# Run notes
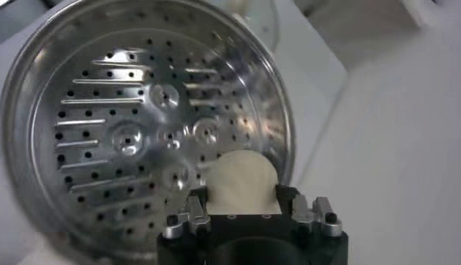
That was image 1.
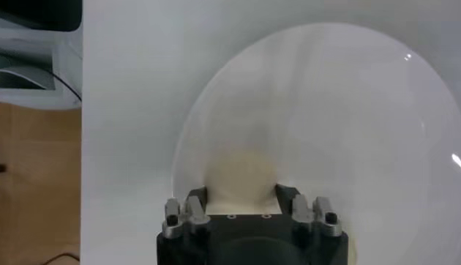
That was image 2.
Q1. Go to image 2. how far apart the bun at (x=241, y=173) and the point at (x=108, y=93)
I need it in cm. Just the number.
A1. 15.6

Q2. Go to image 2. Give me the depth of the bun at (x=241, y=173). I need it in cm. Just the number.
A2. 25.4

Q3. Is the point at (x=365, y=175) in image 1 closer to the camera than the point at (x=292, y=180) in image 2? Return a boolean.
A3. False

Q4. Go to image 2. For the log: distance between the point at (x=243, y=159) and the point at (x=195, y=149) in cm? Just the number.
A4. 4.9

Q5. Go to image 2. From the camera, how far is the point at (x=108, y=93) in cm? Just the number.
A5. 23.7

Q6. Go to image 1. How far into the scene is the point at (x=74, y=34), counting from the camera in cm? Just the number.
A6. 23.8

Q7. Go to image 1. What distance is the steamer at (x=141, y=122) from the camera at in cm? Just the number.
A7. 29.5

